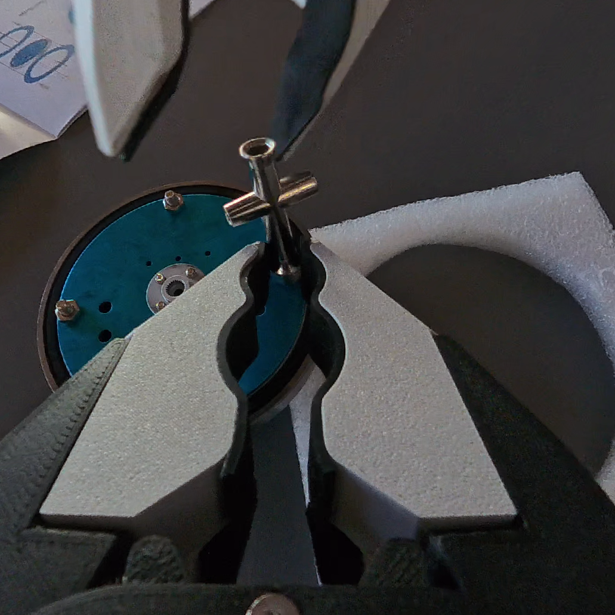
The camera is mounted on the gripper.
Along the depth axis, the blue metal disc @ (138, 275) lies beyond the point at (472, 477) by 85 millimeters.
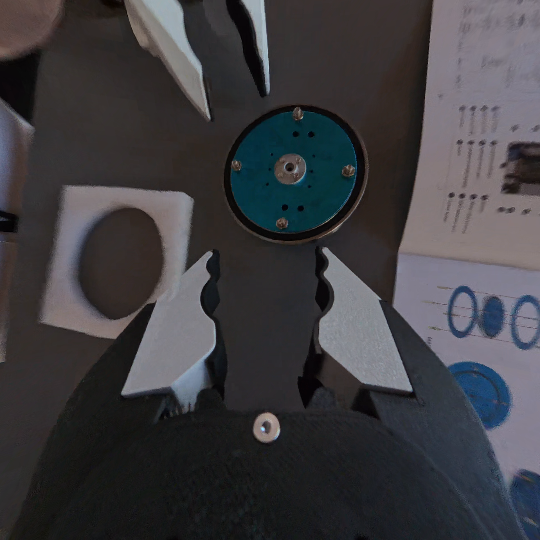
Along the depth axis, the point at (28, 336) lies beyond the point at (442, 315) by 60 millimeters.
